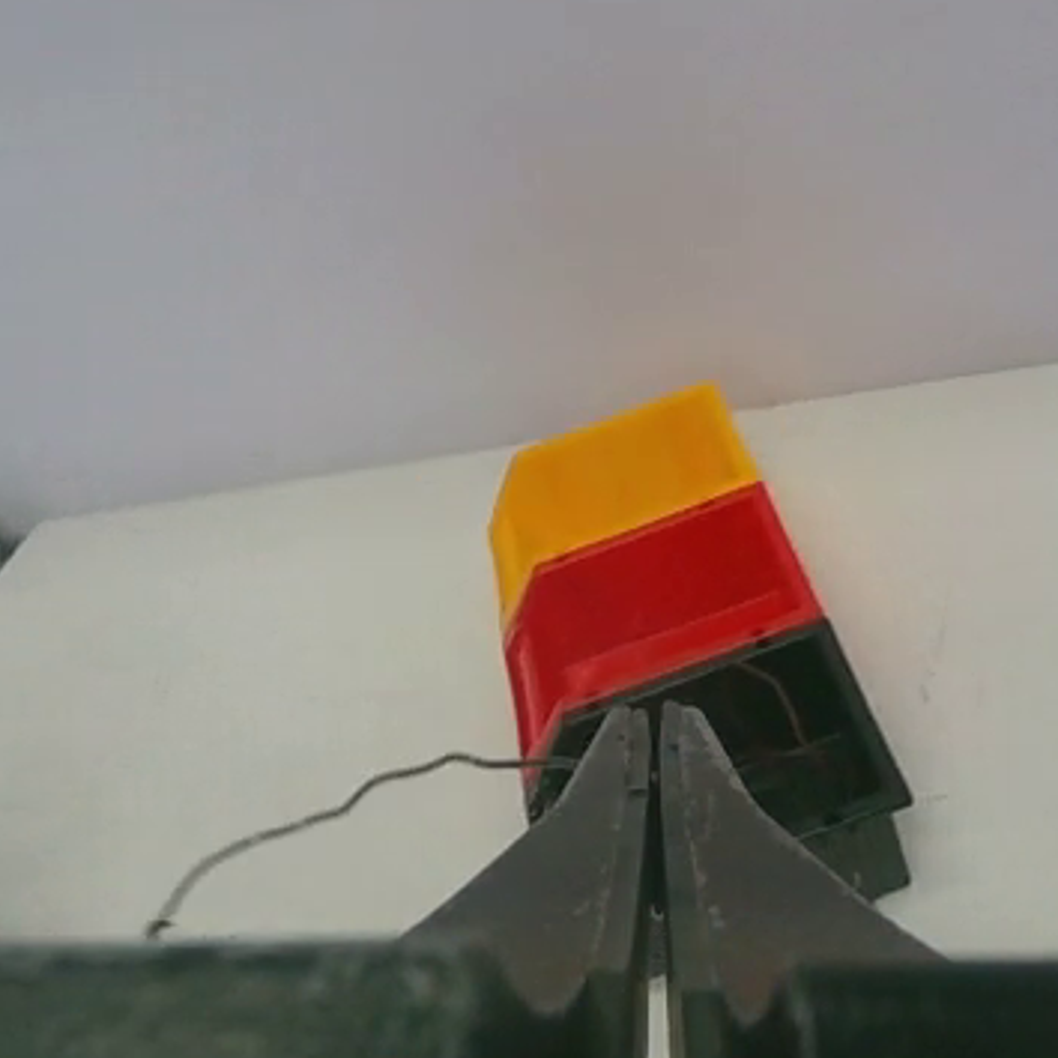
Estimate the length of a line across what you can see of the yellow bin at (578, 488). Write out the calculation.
Actual size ≈ 18.1 cm
Edges: (490, 548), (728, 415)
Size in the image = √((728 - 490)² + (548 - 415)²) = 273 px
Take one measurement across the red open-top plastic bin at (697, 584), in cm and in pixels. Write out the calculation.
Actual size ≈ 17.8 cm
Edges: (509, 673), (787, 541)
Size in the image = √((787 - 509)² + (673 - 541)²) = 308 px
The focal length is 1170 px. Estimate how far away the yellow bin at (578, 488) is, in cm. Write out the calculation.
Distance from the camera = focal length × actual size / size in the image = 1170 × 18.1 / 273 = 77.6 cm
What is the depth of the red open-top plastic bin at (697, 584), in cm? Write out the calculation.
Distance from the camera = focal length × actual size / size in the image = 1170 × 17.8 / 308 = 67.6 cm
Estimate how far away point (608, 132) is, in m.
0.72
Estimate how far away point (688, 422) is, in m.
0.77
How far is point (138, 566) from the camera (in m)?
0.94
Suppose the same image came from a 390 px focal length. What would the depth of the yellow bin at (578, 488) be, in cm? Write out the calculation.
Distance from the camera = focal length × actual size / size in the image = 390 × 18.1 / 273 = 25.9 cm
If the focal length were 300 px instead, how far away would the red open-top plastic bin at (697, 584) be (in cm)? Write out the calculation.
Distance from the camera = focal length × actual size / size in the image = 300 × 17.8 / 308 = 17.3 cm
